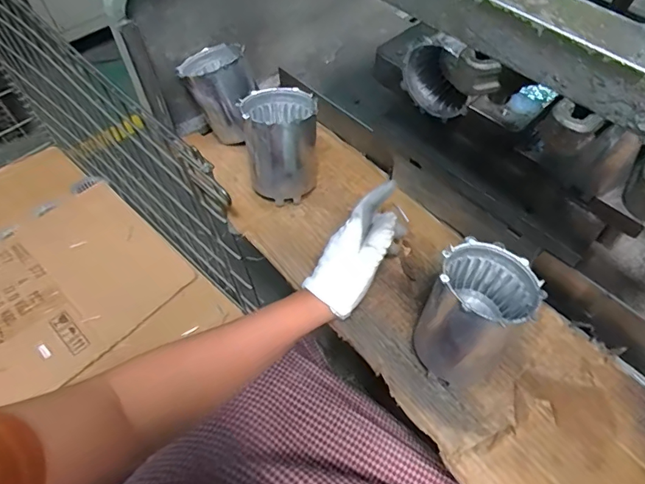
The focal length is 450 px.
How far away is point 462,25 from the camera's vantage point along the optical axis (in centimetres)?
31.2

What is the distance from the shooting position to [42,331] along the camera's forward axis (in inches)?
36.24

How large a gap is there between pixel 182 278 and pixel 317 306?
58.4 centimetres

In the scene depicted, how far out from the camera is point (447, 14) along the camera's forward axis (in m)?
0.32

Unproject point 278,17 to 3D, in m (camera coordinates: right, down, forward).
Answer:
(-0.069, -0.356, 0.687)

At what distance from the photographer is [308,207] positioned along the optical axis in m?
0.59

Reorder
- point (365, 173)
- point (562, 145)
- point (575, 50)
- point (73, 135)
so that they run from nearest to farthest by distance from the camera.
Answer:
point (575, 50), point (562, 145), point (365, 173), point (73, 135)

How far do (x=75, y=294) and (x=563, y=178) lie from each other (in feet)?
3.05

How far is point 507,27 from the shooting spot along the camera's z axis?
0.944 ft

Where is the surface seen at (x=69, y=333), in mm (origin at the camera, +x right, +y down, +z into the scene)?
(-490, 174, 922)

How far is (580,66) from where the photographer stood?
0.877 ft

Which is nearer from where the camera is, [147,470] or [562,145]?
[562,145]

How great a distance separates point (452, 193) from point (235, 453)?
0.40 meters

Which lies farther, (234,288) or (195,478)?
(234,288)

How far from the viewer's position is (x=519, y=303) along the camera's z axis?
0.42 metres

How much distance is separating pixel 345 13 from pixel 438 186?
40.9 centimetres

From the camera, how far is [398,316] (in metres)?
0.51

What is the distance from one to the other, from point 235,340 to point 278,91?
12.38 inches

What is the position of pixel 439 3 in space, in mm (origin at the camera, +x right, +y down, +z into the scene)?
(88, -179, 316)

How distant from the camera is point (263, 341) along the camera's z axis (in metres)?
0.45

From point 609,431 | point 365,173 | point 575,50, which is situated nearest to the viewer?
point 575,50

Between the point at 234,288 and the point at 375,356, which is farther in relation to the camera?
the point at 234,288

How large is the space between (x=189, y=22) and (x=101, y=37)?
5.272 feet
